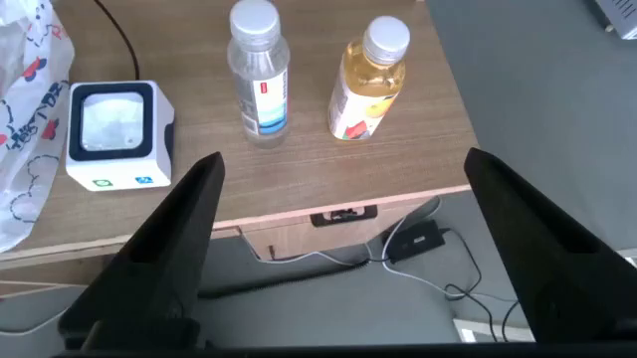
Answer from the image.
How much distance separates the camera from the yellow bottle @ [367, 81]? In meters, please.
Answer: 0.311 meters
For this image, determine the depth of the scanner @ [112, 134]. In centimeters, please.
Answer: 35.8 centimeters
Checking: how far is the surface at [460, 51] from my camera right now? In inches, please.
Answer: 61.0 inches
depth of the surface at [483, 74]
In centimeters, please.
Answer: 150.9 centimeters
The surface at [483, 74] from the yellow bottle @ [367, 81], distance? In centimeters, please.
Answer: 146.2 centimeters
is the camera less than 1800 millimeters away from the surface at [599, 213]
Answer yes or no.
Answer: yes
